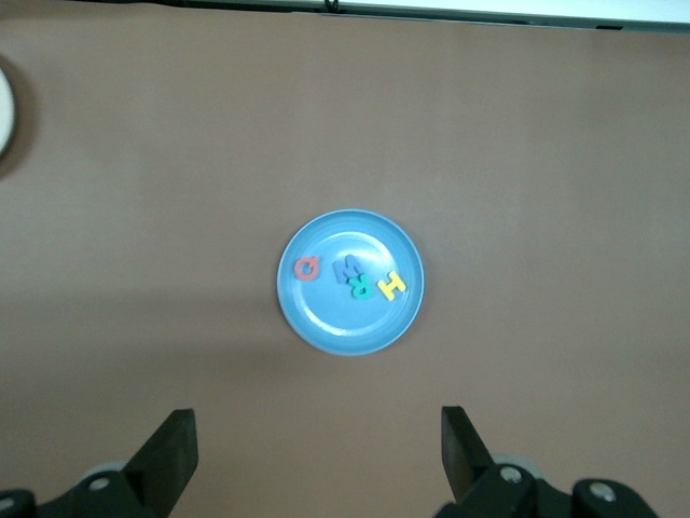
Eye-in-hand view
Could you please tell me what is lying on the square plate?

The plate is round; it holds colourful letters.

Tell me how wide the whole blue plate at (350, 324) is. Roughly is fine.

Just about 20cm.

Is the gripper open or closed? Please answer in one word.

Open

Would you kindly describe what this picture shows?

A blue plate with a few colourful letter shapes on it sits on a plain brownish surface, with two dark gripper fingers at the bottom of the view.

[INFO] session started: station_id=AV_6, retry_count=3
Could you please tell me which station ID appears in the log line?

The station ID in the log line is AV_6.

